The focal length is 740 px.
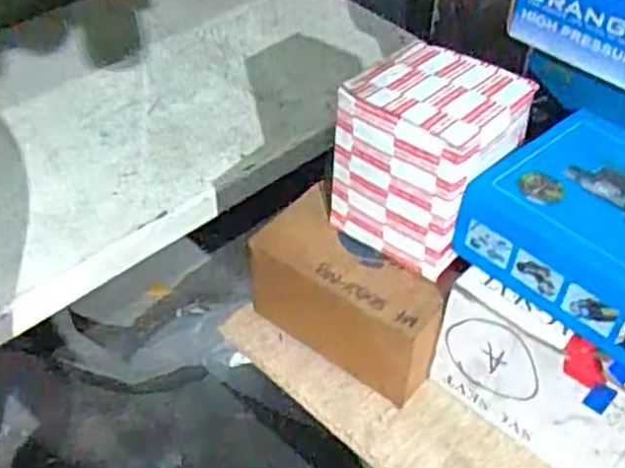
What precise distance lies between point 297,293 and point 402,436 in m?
0.114

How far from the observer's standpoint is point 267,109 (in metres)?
0.818

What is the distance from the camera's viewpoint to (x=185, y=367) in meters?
0.744

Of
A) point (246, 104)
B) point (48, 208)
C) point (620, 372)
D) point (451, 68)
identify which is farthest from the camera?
point (246, 104)

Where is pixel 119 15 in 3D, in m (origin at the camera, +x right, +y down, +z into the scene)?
(-0.248, -0.282, 0.960)

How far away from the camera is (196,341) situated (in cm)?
75.5

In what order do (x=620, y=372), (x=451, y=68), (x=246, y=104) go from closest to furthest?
1. (x=620, y=372)
2. (x=451, y=68)
3. (x=246, y=104)

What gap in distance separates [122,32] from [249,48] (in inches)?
7.37

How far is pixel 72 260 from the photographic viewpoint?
66.3cm

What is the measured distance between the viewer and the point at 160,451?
0.697 m

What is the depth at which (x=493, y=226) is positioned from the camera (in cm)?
42.2

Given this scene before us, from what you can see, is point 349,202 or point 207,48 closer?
point 349,202

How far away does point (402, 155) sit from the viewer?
0.421 m

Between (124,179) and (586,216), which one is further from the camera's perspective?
(124,179)

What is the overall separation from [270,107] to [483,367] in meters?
0.452

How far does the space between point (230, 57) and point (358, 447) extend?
544 millimetres

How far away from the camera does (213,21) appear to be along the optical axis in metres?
0.938

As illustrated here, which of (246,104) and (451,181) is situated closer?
(451,181)

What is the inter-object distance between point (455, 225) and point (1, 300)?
39.7 cm

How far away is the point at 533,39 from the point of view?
47.7 cm

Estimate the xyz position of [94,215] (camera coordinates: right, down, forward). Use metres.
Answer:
(-0.204, -0.018, 0.697)

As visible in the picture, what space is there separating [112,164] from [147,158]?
0.115 ft

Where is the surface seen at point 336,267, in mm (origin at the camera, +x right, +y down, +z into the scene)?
(15, 21, 472)
